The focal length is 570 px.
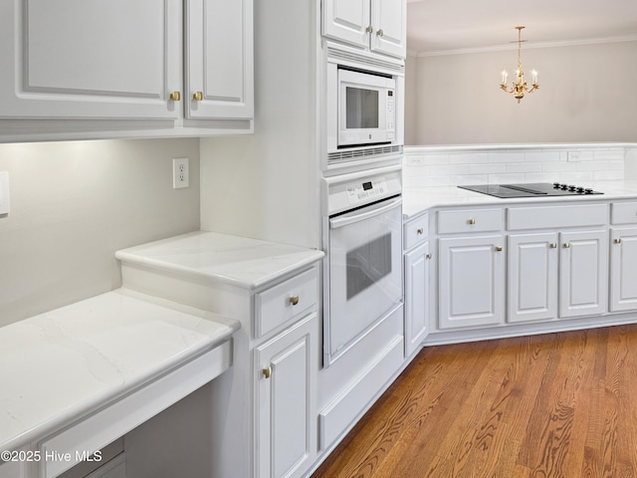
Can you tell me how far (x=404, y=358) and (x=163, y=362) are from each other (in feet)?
6.12

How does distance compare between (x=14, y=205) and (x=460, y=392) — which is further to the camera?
(x=460, y=392)

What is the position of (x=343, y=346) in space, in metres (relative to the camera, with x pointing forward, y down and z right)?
(2.28, 0.43, 0.10)

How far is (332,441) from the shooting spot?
2.28m

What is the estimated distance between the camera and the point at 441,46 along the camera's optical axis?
7.89 meters

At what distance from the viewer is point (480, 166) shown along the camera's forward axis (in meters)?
4.18

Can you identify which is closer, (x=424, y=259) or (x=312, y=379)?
(x=312, y=379)

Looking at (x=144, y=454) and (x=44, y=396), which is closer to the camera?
(x=44, y=396)

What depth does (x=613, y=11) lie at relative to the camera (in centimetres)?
576

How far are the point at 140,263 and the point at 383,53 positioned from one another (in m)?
1.36

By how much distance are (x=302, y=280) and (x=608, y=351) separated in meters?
2.41

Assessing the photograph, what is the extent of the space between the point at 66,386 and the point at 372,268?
1484 millimetres

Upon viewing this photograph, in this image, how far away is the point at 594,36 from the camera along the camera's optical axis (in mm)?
7195

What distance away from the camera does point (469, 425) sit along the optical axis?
2.56m

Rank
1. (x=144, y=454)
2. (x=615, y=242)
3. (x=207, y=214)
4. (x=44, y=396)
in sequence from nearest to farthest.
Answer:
1. (x=44, y=396)
2. (x=144, y=454)
3. (x=207, y=214)
4. (x=615, y=242)

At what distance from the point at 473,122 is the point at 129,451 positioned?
734cm

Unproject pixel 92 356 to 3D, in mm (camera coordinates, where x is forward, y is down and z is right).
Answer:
(1422, 292, -565)

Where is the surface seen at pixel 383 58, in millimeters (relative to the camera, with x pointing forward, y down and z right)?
(2463, -781, 282)

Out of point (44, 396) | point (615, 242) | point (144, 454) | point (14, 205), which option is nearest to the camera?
point (44, 396)

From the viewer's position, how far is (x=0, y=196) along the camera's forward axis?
1.56 metres

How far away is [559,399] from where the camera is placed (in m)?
2.81

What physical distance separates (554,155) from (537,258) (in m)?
1.15

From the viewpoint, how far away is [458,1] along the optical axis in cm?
522
